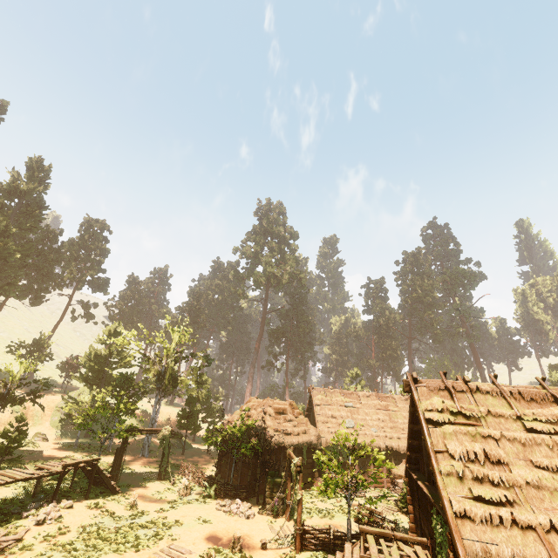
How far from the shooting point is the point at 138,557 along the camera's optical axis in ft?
37.7

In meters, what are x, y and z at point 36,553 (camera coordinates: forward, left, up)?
(11.17, 9.72, -10.98)

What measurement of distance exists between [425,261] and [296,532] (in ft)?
251

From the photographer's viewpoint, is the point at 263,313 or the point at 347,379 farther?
the point at 263,313

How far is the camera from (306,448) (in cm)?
2364

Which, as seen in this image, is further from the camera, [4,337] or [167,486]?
[4,337]

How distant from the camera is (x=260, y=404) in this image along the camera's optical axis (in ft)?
81.3

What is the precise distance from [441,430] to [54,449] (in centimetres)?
3438

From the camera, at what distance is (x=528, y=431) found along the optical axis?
32.6 feet

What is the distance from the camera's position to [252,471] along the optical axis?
20594 mm

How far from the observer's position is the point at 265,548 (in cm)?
1316

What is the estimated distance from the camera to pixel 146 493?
18.9m

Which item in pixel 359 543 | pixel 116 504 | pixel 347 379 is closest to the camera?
pixel 359 543

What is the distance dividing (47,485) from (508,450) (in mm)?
23863

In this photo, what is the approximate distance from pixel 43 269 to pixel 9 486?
39.3 meters

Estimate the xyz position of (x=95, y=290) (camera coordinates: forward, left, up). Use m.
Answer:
(54.16, 35.62, -2.28)

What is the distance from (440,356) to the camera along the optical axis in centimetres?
7738

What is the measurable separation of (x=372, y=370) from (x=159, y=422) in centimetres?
4675

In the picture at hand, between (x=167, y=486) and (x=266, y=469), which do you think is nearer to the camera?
(x=266, y=469)

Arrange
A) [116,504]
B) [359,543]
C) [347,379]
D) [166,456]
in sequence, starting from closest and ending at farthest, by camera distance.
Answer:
[359,543] → [116,504] → [166,456] → [347,379]

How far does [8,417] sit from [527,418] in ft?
151

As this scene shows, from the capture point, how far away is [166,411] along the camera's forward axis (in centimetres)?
4862

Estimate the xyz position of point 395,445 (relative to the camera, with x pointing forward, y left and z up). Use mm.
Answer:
(25422, -10606, -15134)
